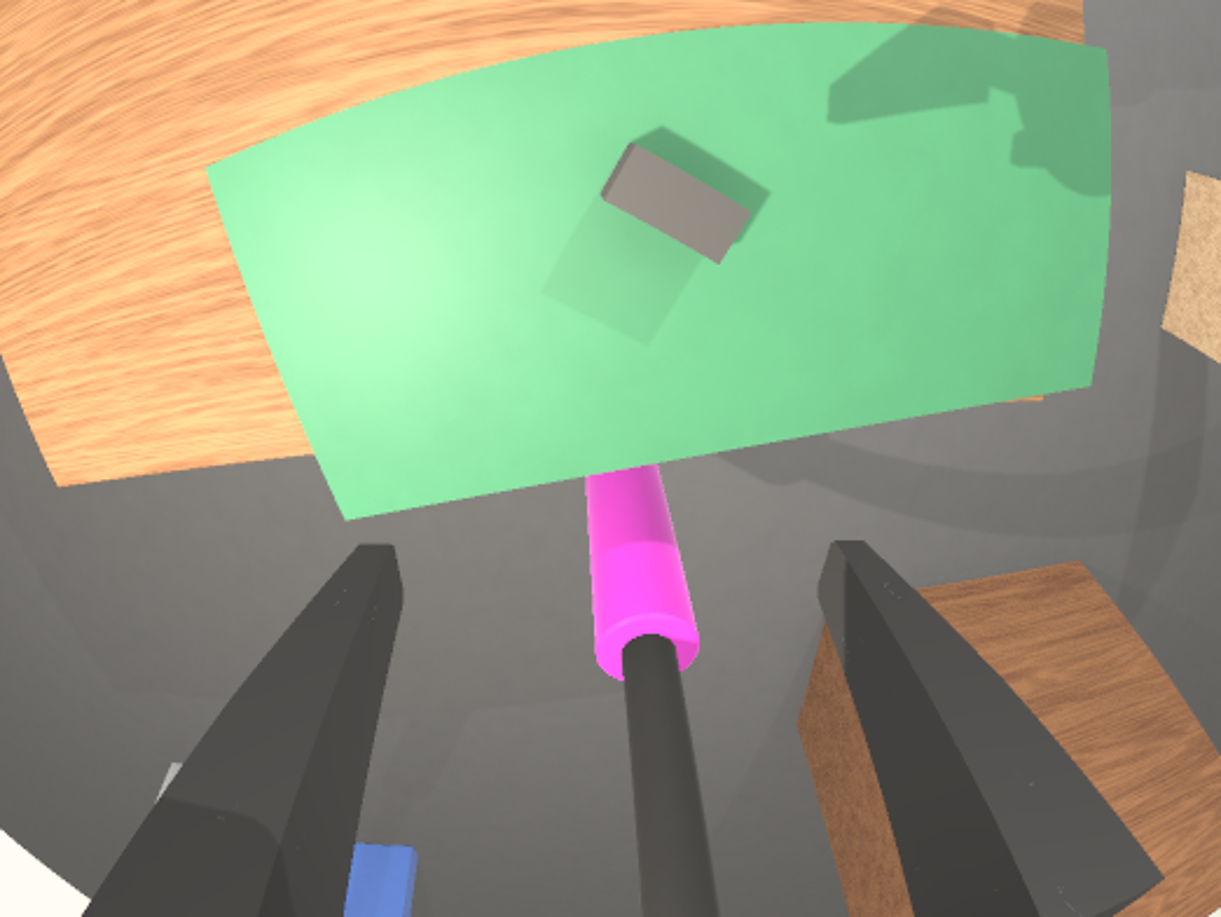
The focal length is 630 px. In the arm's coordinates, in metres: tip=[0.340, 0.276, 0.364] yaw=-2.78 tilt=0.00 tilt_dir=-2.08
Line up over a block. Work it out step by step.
Block: at (674, 202)
Spot straight below the gripper: (578, 249)
Offset right in the image: about 0.051 m
Offset up in the image: about 0.035 m
Image right, in the arm's axes = (cos(yaw), sin(yaw)) = (cos(-2.78), sin(-2.78)) = (-0.935, -0.354)
Image up, in the arm's axes = (-sin(yaw), cos(yaw)) = (0.354, -0.935)
Move = offset right * image right + offset up * image up = 0.051 * (-0.935, -0.354) + 0.035 * (0.354, -0.935) = (-0.035, -0.051) m
Goal = tip + move = (0.340, 0.276) + (-0.035, -0.051) = (0.305, 0.225) m
Distance to move = sqrt((-0.035)^2 + (-0.051)^2) = 0.062 m
Lined up to begin with (within 0.02 m)? 0.062 >= 0.02, so no
